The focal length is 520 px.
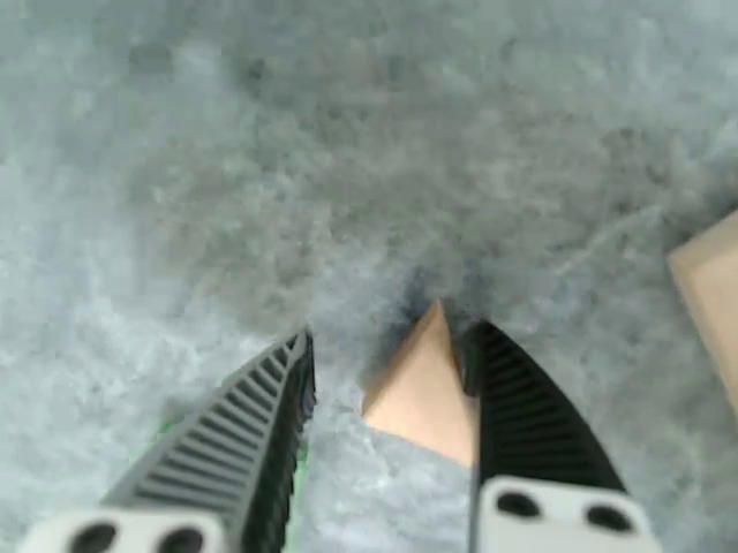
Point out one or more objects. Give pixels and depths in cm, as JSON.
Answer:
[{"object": "grey carpet", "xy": [347, 138], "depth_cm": 10.4}, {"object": "bare-wood triangle", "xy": [423, 385], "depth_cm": 11.5}]

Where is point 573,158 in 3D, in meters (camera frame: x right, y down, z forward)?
(0.042, -0.024, 0.106)

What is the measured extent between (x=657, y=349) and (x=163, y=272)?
0.118 m

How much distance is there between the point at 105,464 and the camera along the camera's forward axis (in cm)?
14.1

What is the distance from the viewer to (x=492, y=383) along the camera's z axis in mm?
102

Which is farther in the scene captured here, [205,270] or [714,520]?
[714,520]

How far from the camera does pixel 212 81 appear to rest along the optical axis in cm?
9.9

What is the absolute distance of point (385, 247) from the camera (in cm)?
11.4

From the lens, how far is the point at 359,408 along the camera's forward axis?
0.134 metres

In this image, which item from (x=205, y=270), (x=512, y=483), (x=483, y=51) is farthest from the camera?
(x=205, y=270)

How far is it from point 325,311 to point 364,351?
0.014 meters

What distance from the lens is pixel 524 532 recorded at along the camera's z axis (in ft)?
0.224

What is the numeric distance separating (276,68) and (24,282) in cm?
7.4

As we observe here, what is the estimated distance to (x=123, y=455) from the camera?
0.459 ft

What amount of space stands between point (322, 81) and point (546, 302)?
6.9cm

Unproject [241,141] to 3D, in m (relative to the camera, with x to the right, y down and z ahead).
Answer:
(-0.025, -0.027, 0.104)

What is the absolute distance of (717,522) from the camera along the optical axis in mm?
154
